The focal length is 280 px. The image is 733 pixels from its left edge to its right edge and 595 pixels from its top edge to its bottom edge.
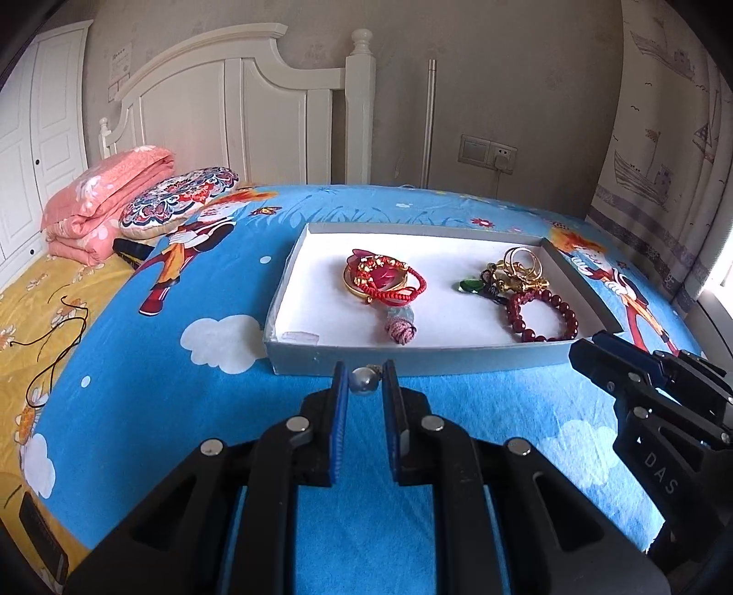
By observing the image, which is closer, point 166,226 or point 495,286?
point 495,286

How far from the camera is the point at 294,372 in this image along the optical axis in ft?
0.584

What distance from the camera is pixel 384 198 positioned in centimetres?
44.8

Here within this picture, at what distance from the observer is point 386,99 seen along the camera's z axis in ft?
2.232

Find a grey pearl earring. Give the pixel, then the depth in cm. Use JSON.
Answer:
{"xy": [362, 380], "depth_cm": 12.2}

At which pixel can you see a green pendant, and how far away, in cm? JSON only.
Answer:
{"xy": [467, 286], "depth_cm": 25.0}

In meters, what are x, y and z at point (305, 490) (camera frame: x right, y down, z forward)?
(-0.032, 0.100, 0.123)

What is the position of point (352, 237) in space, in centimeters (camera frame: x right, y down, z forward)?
(-1.5, -6.8, 29.8)

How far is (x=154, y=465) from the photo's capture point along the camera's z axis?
0.379 ft

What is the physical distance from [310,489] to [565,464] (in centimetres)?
15.7

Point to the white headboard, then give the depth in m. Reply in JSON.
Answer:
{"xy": [238, 105], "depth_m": 0.721}

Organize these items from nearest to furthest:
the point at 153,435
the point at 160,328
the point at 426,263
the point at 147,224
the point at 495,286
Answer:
the point at 153,435, the point at 160,328, the point at 495,286, the point at 426,263, the point at 147,224

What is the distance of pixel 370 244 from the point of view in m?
0.297

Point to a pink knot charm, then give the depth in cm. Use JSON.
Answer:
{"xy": [401, 330], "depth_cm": 19.0}

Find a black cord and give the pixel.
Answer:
[74,343]

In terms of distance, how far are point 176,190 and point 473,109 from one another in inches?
33.47

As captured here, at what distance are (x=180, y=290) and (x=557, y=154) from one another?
975mm

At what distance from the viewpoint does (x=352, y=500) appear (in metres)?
0.120

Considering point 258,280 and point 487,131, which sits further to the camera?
point 487,131

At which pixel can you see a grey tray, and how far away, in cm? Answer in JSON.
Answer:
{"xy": [412, 355], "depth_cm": 16.5}

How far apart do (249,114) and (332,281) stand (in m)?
0.851

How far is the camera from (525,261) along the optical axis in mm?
306

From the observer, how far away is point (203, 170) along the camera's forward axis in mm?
672
